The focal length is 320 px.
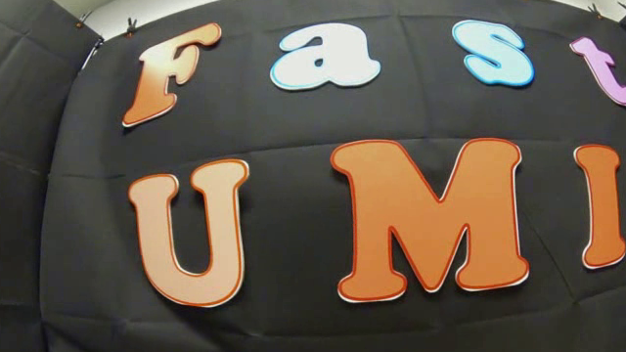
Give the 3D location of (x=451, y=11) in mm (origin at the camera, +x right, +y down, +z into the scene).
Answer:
(351, -517, 668)

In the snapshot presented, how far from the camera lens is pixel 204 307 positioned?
575mm

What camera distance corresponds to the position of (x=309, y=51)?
2.315ft

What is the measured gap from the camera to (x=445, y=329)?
48.1 centimetres

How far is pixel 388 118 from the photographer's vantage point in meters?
0.604

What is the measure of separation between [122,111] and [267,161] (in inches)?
20.81

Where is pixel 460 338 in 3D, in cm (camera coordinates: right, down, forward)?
(28.3, 34.5, 47.2)

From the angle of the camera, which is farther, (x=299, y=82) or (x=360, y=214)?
(x=299, y=82)

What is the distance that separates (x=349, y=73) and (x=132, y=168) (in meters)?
0.581

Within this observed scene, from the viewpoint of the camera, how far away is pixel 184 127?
27.72 inches

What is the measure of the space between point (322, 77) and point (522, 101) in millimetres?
455

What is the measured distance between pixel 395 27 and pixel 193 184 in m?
0.630

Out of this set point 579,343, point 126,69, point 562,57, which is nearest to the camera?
point 579,343

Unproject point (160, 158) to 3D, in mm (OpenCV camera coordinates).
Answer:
(-365, -58, 691)

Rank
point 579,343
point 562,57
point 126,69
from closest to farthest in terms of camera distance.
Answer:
point 579,343 → point 562,57 → point 126,69

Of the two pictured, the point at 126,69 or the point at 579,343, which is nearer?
the point at 579,343

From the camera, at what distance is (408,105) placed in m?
0.607

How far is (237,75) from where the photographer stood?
0.727m

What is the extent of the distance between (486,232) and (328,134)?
0.370m

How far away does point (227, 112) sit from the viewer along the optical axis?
0.691 meters

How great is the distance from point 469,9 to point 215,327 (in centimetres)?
109.2

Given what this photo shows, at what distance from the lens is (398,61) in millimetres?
645

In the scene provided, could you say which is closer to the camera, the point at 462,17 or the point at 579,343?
the point at 579,343
